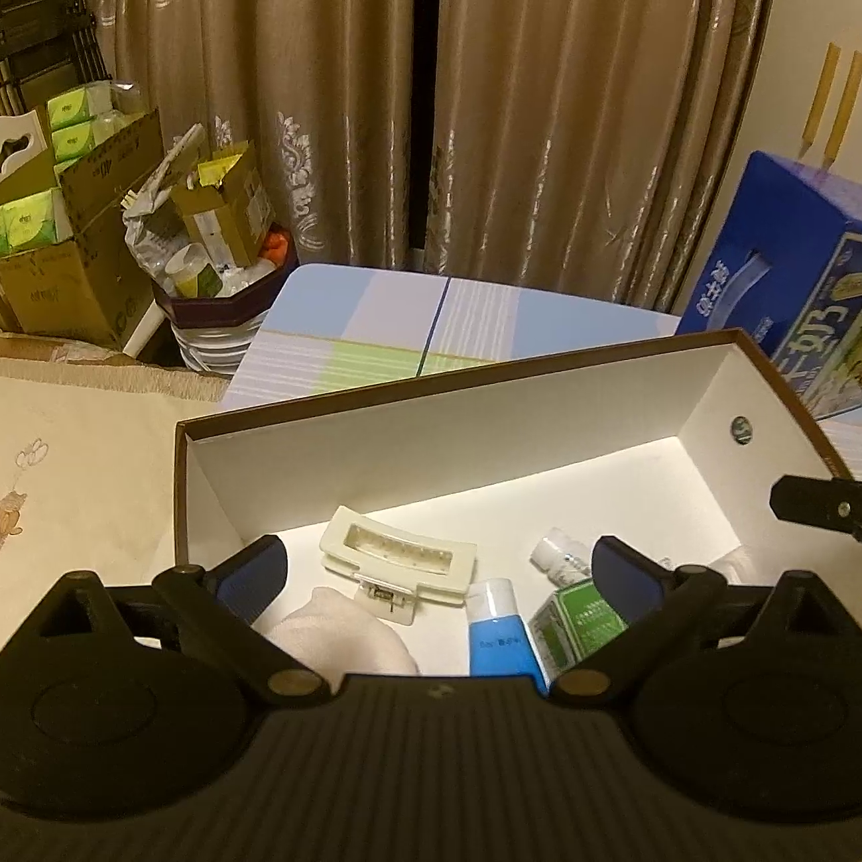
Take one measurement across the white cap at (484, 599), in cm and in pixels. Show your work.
Physical size ≈ 2.7 cm
Endpoints: (465, 603), (514, 595)
Size in pixels = √((514 − 465)² + (603 − 595)²) = 50 px
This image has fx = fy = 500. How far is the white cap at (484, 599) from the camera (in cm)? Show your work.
Distance from the camera = focal length × physical size / size in pixels = 500 × 2.7 / 50 = 27.0 cm
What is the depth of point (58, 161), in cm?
76.3
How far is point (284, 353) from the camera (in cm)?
40.0
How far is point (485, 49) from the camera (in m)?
0.948
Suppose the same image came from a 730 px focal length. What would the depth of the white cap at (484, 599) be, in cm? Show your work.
Distance from the camera = focal length × physical size / size in pixels = 730 × 2.7 / 50 = 39.4 cm
